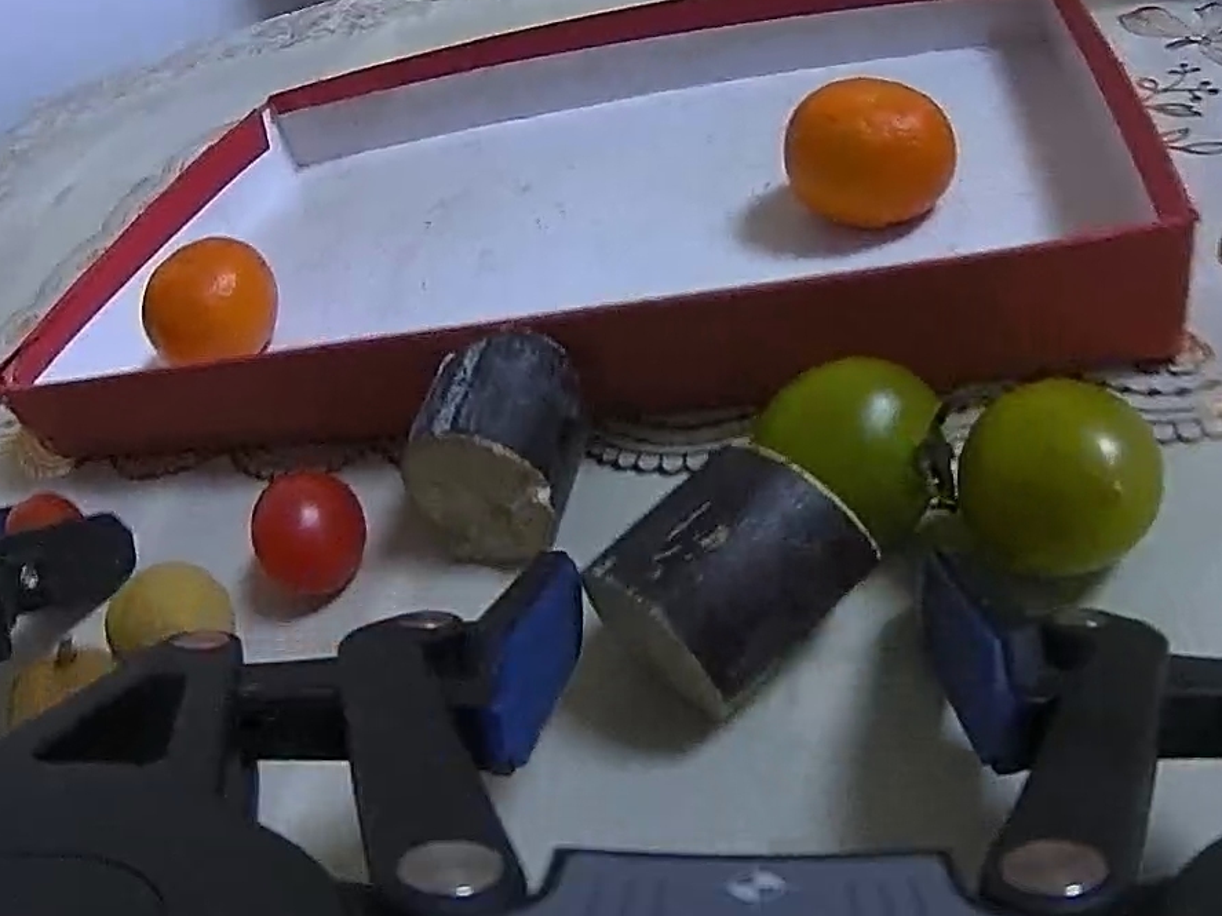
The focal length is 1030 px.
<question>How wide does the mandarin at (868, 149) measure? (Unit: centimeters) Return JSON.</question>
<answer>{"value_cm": 4}</answer>
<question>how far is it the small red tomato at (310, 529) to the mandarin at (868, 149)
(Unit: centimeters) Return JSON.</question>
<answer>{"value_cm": 16}</answer>
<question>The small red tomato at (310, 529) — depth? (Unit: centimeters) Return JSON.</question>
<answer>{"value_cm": 19}</answer>
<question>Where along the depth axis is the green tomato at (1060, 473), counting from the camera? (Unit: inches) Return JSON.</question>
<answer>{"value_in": 6}</answer>
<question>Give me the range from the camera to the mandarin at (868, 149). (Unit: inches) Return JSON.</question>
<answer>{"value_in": 10}</answer>
